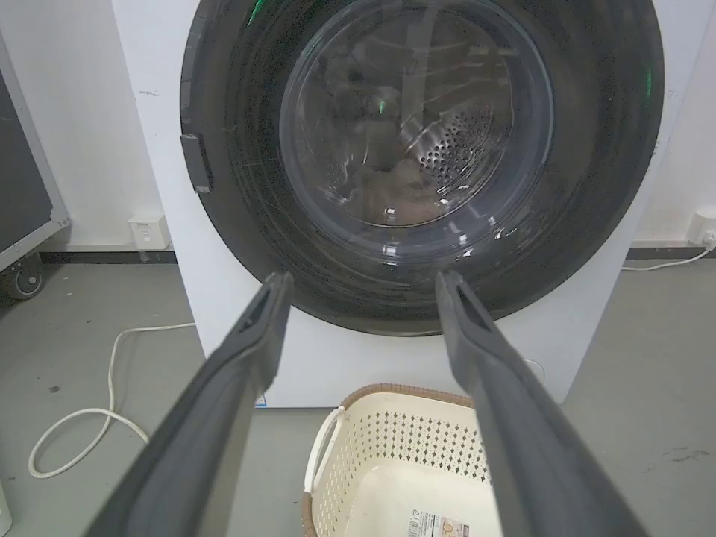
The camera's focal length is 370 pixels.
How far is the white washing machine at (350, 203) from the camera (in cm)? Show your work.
Physical span ≈ 59.7 cm
Edges: (162, 203), (644, 203)
Apparent span = 644 - 162 = 482 px
Distance from the camera = focal length · physical span / apparent span = 370 · 59.7 / 482 = 45.8 cm
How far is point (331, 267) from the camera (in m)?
0.467
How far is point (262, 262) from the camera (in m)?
0.452
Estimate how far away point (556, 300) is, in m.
0.525
